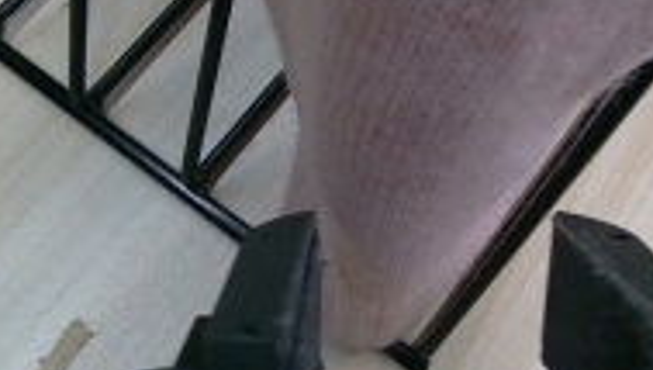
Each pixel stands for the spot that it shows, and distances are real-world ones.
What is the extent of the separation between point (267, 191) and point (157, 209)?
26 mm

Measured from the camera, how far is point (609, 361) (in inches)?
3.24

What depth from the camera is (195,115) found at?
5.97 inches

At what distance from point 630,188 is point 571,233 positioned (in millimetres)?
85

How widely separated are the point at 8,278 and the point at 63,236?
1.5 centimetres

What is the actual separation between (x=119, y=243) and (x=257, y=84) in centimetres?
4.9

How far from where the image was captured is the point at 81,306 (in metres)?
0.169

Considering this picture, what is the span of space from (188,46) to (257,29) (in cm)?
1.7

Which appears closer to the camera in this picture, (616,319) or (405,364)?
(616,319)

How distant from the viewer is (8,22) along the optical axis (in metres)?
0.190

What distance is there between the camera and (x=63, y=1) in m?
0.192

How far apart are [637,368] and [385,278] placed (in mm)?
45

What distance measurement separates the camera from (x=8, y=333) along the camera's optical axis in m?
0.167

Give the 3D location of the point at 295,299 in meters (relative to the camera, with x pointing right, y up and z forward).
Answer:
(-0.003, -0.012, 0.081)

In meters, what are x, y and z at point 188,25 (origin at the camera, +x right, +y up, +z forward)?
(-0.033, 0.039, 0.188)

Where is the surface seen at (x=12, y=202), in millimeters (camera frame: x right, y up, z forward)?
(-72, -4, 176)

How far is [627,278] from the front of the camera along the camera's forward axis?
8.3cm

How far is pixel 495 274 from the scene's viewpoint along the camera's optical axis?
167mm

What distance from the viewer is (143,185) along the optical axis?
0.176 metres
